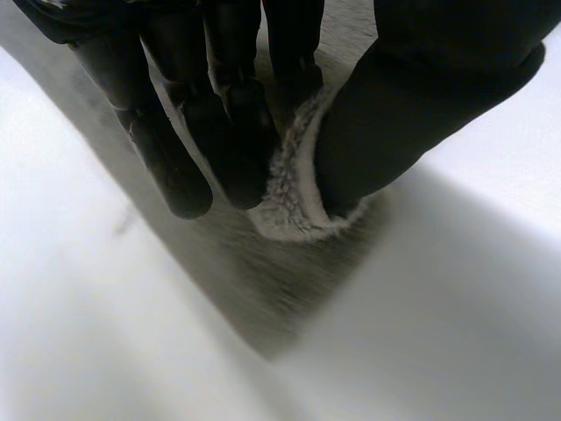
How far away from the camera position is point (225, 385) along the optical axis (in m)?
0.156

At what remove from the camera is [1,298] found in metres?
0.212
